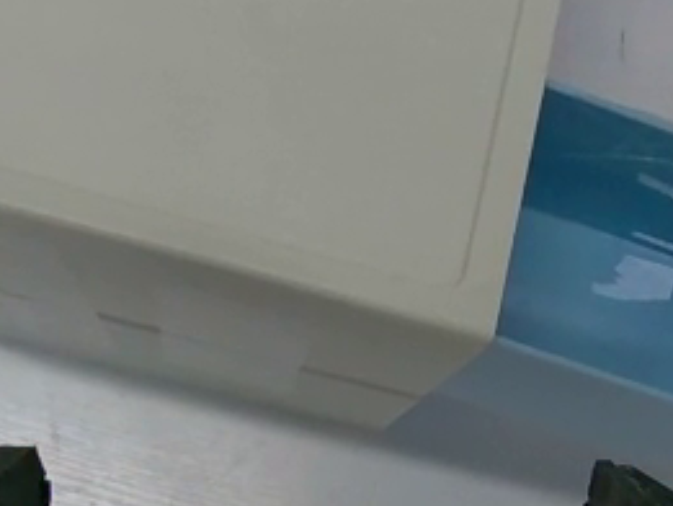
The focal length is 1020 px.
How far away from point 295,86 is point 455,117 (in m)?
0.040

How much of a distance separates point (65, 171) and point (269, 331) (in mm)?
73

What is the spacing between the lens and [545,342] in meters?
0.319

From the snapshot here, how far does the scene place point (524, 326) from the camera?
1.046 ft

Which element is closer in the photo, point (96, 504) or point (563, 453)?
point (96, 504)

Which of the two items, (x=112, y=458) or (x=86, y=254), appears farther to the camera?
(x=112, y=458)

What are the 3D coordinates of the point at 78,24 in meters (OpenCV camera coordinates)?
(-0.061, -0.053, 0.247)

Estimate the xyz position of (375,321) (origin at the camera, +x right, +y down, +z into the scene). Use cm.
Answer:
(0.9, 1.7, 24.5)

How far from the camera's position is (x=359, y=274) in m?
0.237

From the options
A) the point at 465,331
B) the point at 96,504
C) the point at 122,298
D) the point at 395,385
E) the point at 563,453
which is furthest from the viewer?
the point at 563,453

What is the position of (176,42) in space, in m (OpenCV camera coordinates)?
(-0.038, -0.050, 0.249)

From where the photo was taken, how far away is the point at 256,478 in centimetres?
37.6

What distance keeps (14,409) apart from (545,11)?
236 millimetres

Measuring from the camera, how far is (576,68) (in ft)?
1.474

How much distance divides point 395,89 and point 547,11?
0.047 meters

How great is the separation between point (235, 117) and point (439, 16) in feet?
0.191

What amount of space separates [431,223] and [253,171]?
0.143 feet

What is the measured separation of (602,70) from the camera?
45.1 cm

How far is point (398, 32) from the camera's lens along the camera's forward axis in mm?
257

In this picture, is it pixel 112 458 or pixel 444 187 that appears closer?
pixel 444 187

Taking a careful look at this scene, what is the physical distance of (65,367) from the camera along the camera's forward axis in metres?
0.380

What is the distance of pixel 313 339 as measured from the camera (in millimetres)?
276

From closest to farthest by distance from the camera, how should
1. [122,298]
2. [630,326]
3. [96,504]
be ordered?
[122,298]
[630,326]
[96,504]
